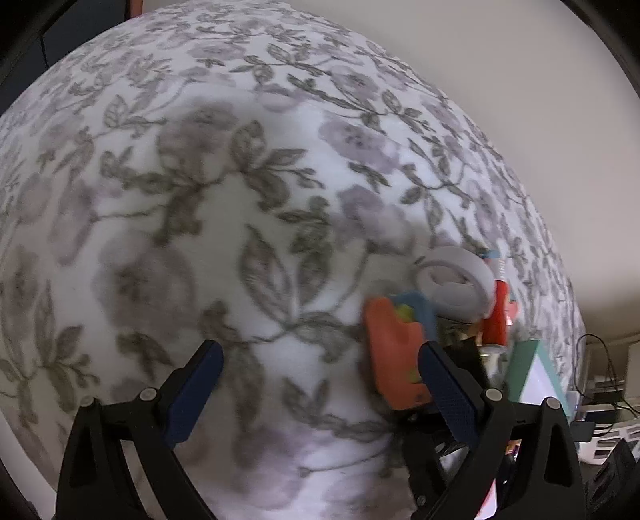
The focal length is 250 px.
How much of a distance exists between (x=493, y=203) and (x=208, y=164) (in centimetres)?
30.5

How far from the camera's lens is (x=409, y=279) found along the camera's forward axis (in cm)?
16.7

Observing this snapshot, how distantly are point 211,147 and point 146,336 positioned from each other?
12.9 centimetres

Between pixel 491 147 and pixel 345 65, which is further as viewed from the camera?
pixel 491 147

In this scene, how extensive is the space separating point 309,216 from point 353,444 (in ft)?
0.49

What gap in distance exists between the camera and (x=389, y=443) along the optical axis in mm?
134

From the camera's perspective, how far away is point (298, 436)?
0.12 m

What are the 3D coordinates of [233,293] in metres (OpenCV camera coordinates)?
(-0.047, 0.010, 0.129)

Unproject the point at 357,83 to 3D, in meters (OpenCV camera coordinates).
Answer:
(0.044, -0.221, 0.217)

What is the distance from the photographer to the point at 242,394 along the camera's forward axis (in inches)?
4.60

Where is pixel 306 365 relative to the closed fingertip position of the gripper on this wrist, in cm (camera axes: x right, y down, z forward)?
(-0.7, 1.6, 0.1)

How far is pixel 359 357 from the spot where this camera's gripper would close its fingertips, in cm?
3.1

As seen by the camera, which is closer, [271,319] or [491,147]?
[271,319]

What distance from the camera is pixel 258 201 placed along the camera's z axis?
0.477 feet

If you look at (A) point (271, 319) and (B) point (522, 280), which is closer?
(A) point (271, 319)

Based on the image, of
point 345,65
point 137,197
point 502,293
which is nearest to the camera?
point 137,197

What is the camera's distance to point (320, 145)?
6.74 inches

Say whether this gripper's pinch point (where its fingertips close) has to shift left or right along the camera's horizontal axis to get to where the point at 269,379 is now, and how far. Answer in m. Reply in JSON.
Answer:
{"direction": "left", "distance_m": 0.027}

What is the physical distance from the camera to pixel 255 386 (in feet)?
0.39

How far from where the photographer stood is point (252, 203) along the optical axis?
0.473 feet

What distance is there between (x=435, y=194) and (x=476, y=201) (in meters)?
0.07

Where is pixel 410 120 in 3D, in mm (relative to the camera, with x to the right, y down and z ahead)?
(103, -176, 225)

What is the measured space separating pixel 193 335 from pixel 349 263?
0.336 ft

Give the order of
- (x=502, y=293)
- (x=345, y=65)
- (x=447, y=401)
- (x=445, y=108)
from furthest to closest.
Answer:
1. (x=445, y=108)
2. (x=345, y=65)
3. (x=502, y=293)
4. (x=447, y=401)

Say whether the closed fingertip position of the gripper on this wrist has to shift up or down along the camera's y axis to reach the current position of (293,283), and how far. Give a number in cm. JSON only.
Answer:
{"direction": "up", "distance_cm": 3.0}

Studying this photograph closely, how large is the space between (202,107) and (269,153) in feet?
0.26

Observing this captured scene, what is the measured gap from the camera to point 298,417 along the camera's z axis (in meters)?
0.12
